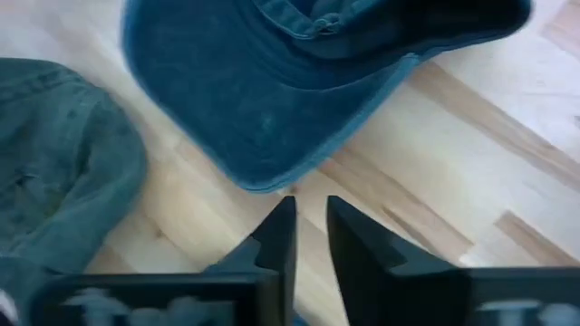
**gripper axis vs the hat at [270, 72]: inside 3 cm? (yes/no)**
no

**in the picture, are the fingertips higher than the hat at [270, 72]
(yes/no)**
no

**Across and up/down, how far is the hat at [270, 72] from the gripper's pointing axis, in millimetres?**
left by 24 / up by 41

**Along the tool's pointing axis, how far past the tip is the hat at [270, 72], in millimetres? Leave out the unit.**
123

